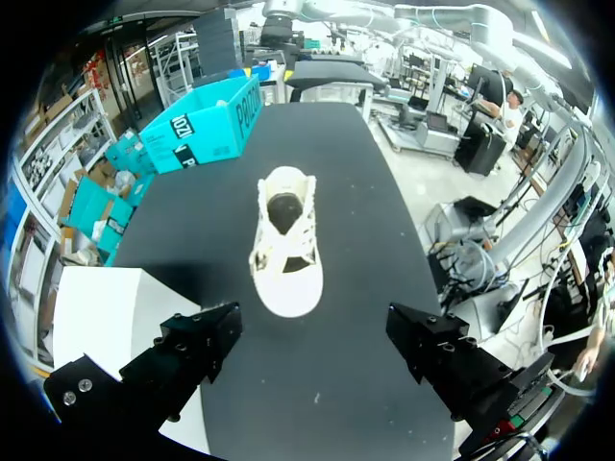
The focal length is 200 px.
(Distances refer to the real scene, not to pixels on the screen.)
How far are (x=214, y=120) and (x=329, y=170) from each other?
0.30 metres

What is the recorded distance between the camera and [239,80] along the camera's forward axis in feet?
1.90

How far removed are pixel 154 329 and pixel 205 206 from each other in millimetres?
283

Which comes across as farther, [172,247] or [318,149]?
[318,149]

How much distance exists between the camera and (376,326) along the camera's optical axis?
263mm

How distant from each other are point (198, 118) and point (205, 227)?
0.870 ft

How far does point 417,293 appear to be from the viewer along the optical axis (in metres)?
0.29

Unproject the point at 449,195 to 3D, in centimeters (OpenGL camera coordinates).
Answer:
(121.0, 36.3, -149.8)

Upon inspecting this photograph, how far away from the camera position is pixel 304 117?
616mm

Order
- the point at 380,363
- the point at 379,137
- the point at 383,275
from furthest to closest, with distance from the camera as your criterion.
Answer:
the point at 379,137 > the point at 383,275 > the point at 380,363

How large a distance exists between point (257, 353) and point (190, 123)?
0.50 m

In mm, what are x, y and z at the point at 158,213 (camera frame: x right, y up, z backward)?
(-362, 52, -371)

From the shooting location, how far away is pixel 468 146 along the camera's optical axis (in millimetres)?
1523

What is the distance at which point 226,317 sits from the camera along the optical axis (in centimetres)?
8.5

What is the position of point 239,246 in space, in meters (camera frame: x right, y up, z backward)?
(-0.125, -0.017, -0.331)

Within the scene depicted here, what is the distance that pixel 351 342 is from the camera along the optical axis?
0.822 ft

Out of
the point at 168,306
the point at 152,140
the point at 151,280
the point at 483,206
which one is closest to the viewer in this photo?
the point at 151,280

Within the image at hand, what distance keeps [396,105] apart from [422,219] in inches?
93.39

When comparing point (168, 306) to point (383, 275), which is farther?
point (383, 275)

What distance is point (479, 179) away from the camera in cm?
171.2

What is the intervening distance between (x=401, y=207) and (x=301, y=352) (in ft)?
1.08

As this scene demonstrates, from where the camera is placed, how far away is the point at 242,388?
0.21 meters

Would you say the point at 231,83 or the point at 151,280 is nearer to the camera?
the point at 151,280
